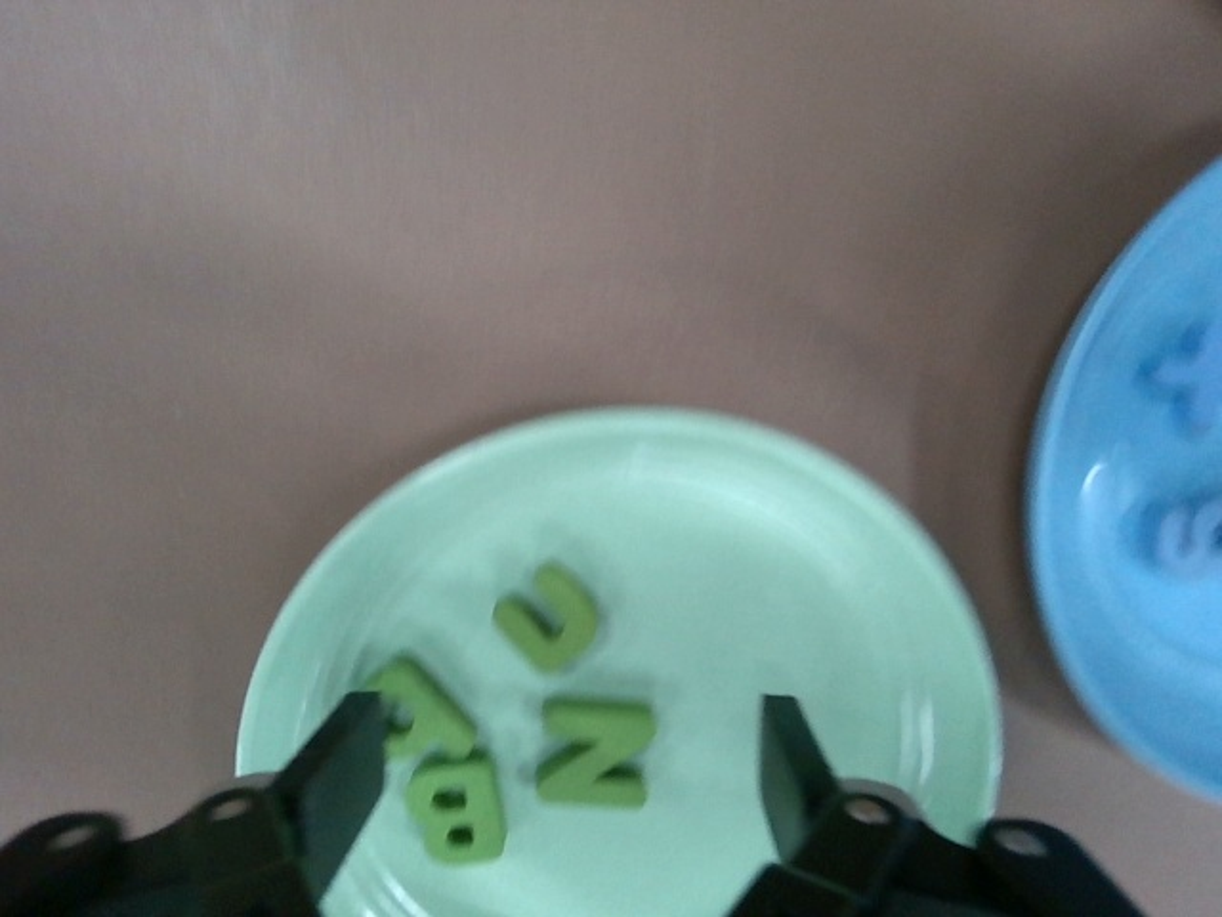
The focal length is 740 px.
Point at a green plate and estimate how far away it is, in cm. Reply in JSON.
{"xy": [749, 568], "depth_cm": 20.4}
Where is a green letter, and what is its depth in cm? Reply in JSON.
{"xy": [608, 730], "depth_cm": 20.1}
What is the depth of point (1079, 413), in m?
0.197
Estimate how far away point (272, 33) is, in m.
0.180
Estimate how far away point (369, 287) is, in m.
0.191
